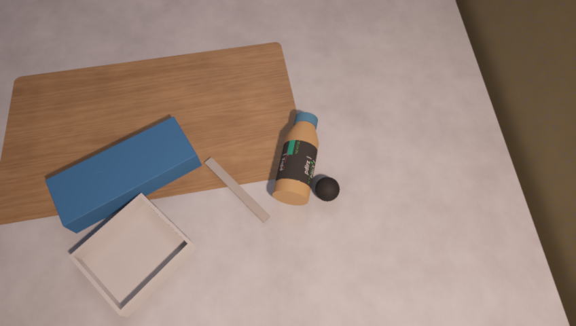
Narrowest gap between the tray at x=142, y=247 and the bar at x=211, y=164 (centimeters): 7.5 cm
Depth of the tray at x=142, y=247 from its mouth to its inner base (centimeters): 1.8 cm
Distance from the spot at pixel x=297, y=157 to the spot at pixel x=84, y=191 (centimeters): 24.9 cm
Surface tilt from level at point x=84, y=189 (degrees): 0°
